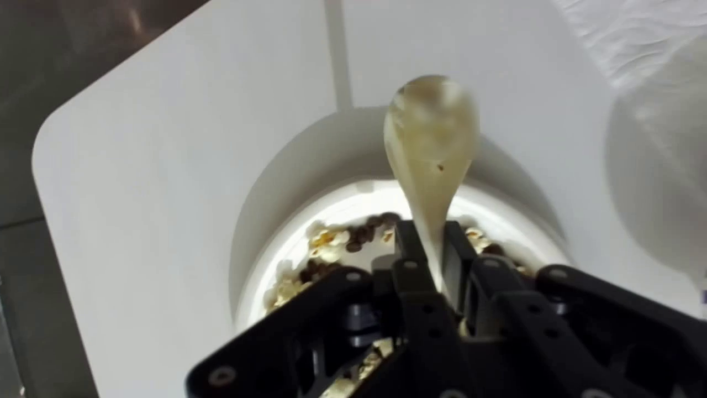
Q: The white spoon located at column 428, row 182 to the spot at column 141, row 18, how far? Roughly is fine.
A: 1.43 m
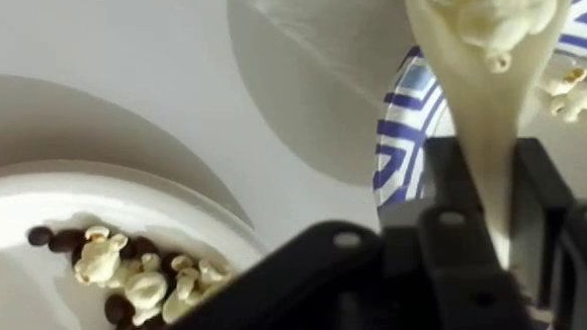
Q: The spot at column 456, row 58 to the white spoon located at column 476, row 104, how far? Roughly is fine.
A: 0.01 m
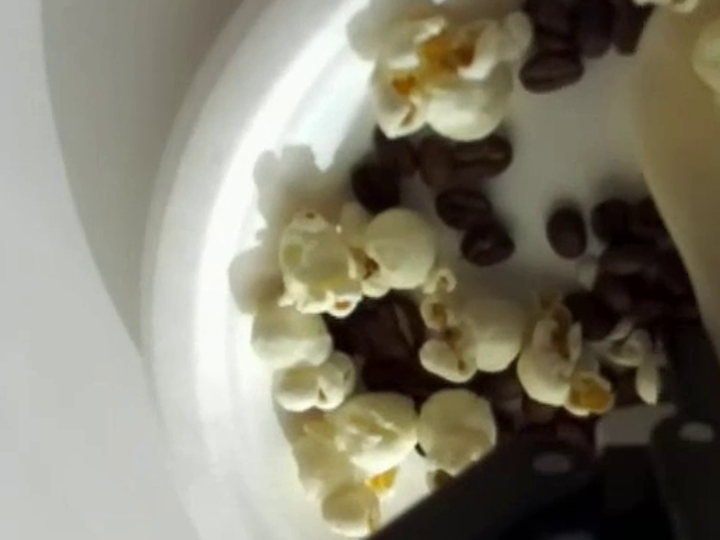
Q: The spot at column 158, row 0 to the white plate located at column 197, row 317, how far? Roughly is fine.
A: 0.06 m
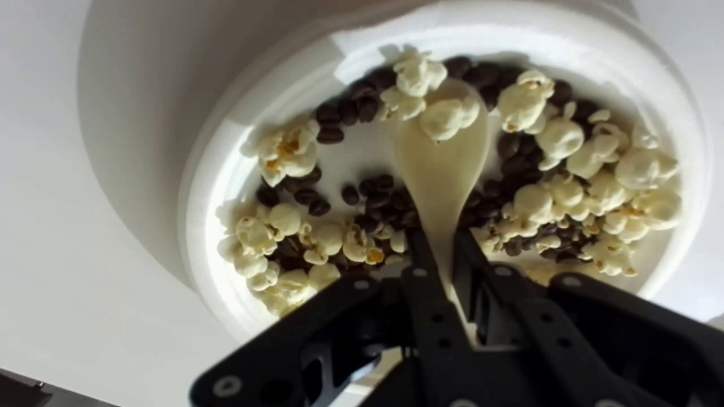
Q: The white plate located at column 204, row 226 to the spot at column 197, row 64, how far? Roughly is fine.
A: 0.06 m
